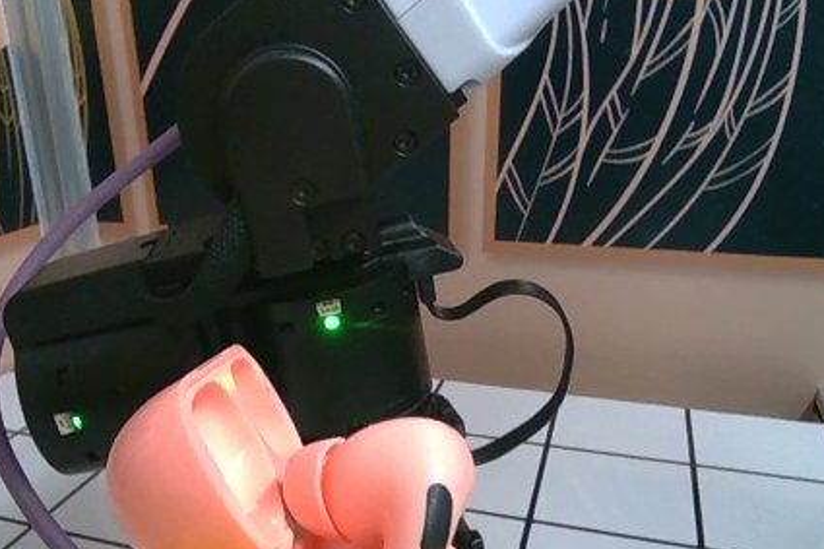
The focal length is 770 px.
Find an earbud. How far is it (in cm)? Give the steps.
Position in the image: (384, 491)
Edges: (313, 533), (472, 484)
Span in pixels = sqrt((472 - 313)^2 + (533 - 484)^2) = 166 px
Physical span: about 1.9 cm
Depth = focal length * physical span / span in pixels = 770 * 1.9 / 166 = 8.8 cm
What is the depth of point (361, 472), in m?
0.08
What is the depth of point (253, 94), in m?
0.18
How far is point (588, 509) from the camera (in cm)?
48.9
